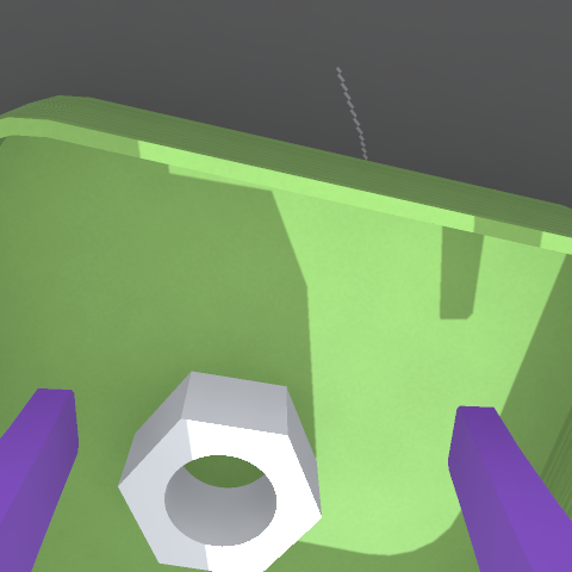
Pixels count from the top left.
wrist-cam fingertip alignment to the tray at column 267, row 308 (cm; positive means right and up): (0.0, 1.8)
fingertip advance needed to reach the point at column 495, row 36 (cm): 1.7
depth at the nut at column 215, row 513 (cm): 13.9
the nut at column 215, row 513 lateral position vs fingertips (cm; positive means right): -1.0
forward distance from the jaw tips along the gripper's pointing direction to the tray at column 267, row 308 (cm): 1.1
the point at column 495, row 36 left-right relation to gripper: right
